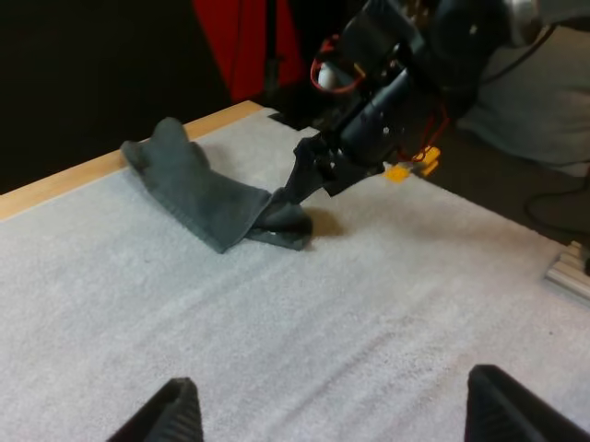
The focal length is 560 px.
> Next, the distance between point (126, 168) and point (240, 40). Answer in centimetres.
56.9 cm
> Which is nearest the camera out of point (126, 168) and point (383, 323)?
Looks like point (383, 323).
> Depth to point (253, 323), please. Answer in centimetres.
56.2 cm or so.
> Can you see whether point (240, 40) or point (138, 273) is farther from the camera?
Point (240, 40), I'd say.
